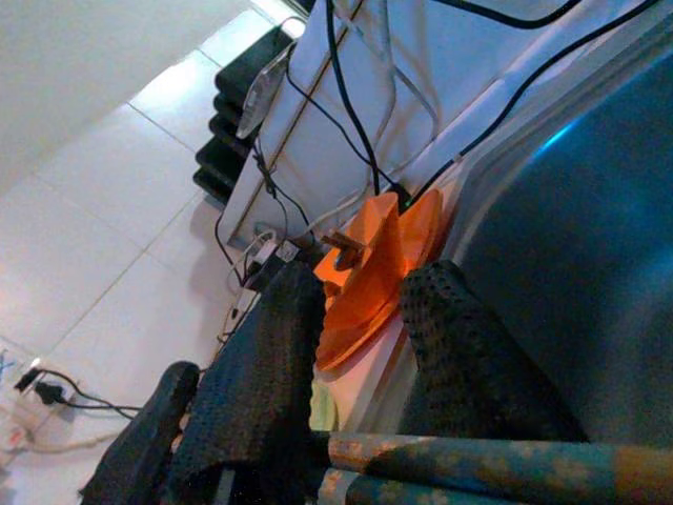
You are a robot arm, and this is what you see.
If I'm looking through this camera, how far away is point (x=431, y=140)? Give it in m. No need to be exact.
0.51 metres
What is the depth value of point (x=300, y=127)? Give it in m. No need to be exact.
0.58 metres
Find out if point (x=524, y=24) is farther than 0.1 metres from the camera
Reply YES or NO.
YES
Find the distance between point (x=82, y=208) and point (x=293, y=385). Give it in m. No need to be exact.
0.94 metres
